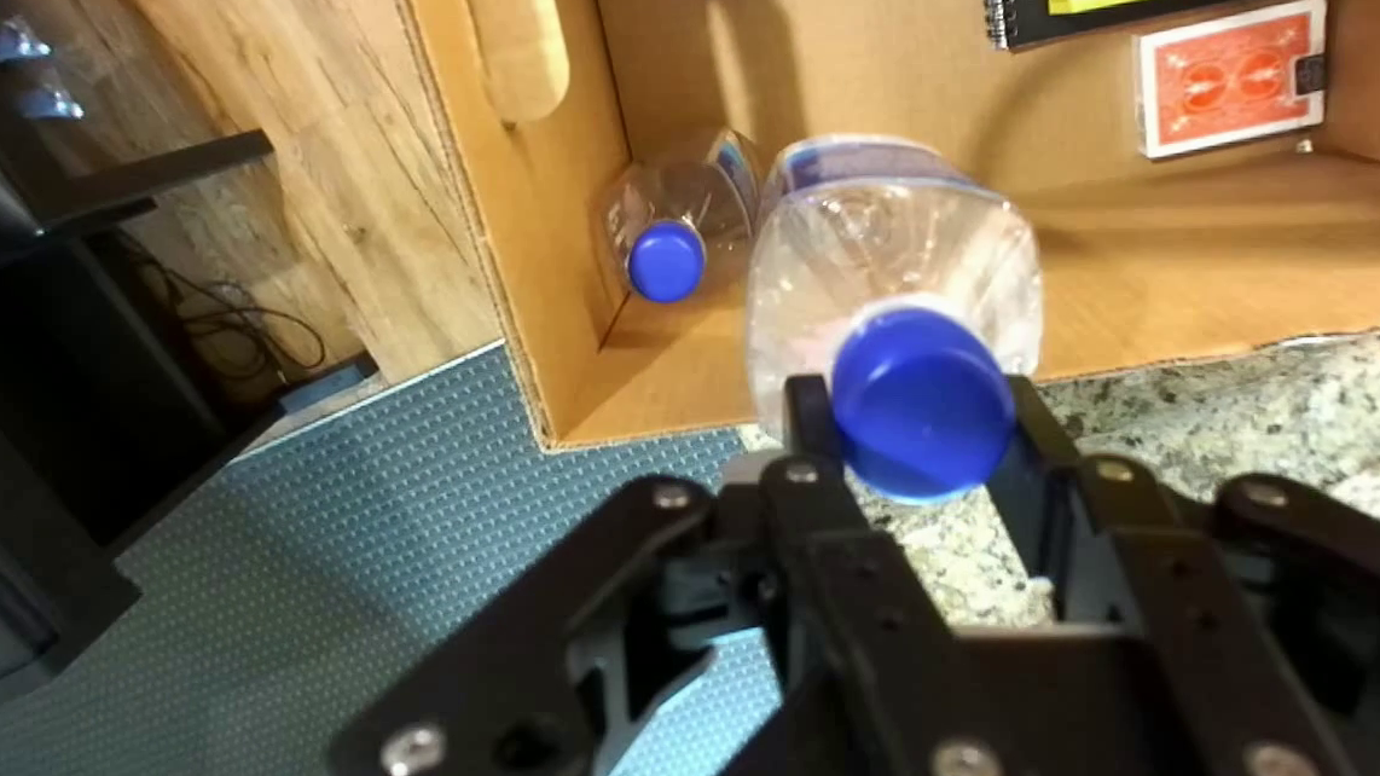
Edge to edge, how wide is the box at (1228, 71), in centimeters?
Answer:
6.7cm
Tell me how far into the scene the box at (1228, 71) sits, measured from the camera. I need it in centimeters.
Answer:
47.2cm
